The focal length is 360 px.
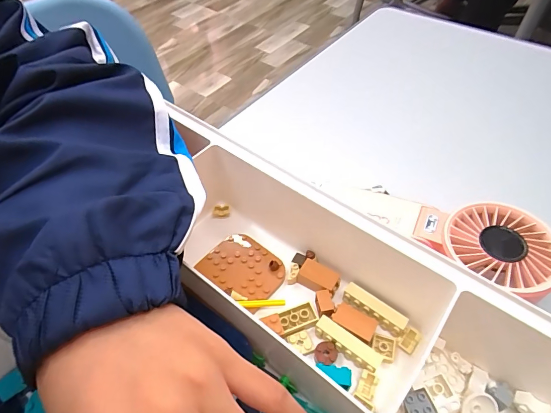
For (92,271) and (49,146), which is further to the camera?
(49,146)

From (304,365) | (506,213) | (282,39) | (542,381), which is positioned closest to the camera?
(304,365)

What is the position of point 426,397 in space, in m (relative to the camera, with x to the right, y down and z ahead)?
(0.094, 0.119, 0.226)

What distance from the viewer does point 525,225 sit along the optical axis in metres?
0.276

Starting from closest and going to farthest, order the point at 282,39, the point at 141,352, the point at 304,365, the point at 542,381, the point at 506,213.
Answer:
the point at 141,352 < the point at 304,365 < the point at 542,381 < the point at 506,213 < the point at 282,39

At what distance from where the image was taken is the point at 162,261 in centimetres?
17.9

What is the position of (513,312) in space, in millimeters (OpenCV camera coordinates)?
(133, 59, 202)

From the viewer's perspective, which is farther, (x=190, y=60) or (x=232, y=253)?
(x=190, y=60)

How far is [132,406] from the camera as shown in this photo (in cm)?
13.4

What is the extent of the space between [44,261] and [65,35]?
0.198 meters

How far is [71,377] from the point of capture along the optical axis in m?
0.142

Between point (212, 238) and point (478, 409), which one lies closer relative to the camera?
point (478, 409)

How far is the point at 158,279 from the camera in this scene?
0.566ft

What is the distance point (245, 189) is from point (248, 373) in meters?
0.172

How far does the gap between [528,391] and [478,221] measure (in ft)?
0.398

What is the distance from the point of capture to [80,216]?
168mm

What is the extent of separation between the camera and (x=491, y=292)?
0.207 meters

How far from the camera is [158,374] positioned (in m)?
0.143

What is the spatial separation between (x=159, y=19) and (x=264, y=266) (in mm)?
2025

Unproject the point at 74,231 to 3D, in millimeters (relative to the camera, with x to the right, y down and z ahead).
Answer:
(-92, 11, 165)

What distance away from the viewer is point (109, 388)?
0.138 meters

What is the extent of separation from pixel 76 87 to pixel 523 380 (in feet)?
1.097
